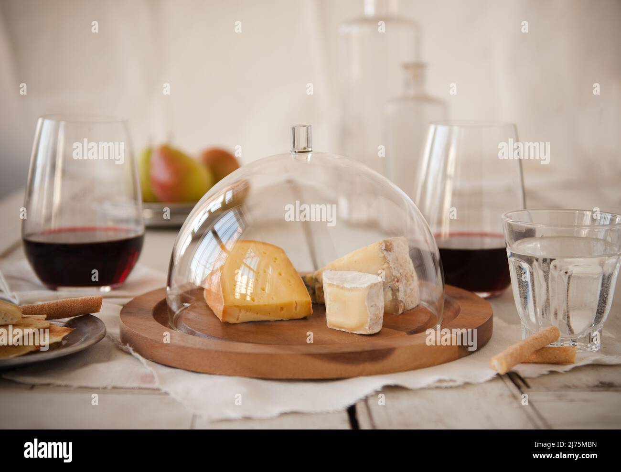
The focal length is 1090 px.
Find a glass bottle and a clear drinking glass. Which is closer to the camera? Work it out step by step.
Glass bottle: pixel (409, 126), depth ~ 104.9 cm
Clear drinking glass: pixel (469, 200), depth ~ 78.4 cm
Depths: 78.4 < 104.9
Closer to the camera: clear drinking glass
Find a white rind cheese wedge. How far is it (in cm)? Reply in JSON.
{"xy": [378, 264], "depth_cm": 68.7}
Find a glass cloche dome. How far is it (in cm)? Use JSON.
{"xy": [302, 250], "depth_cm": 76.4}
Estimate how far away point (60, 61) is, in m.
1.369
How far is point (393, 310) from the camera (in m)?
0.693
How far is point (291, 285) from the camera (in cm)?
68.6
